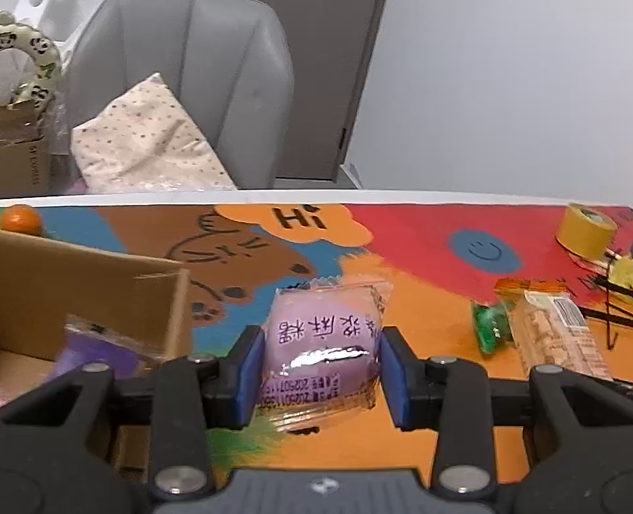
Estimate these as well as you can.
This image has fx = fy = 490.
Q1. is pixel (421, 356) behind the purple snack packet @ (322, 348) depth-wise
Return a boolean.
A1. true

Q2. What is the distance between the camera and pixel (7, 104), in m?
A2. 1.288 m

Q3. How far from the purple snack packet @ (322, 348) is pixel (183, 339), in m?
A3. 0.117 m

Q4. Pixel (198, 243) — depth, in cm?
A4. 45.2 cm

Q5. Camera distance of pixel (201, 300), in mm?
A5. 387 mm

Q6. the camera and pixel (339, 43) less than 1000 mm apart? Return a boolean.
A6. false

